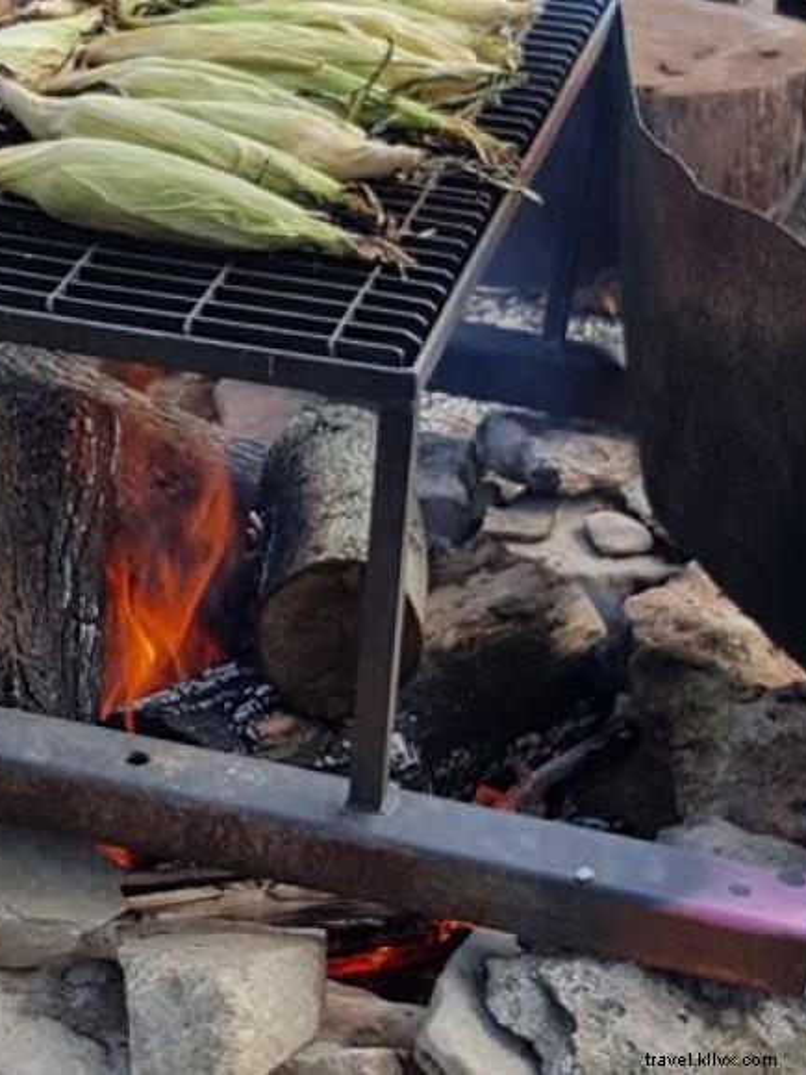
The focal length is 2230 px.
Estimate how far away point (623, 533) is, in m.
4.012
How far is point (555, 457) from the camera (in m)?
4.332
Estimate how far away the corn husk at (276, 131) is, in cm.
309.0
